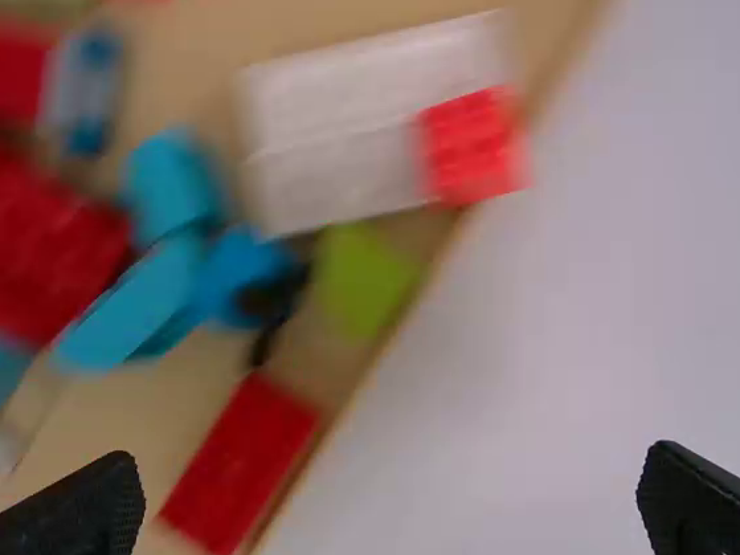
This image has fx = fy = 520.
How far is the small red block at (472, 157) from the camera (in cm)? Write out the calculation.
Physical span ~ 3.6 cm
Opposite edges: (464, 95), (479, 200)
Span in pixels = sqrt((479 - 464)**2 + (200 - 95)**2) = 106 px
Depth = focal length * physical span / span in pixels = 520 * 3.6 / 106 = 17.7 cm
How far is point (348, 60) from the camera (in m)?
0.193
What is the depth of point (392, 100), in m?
0.189
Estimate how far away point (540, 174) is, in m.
0.208
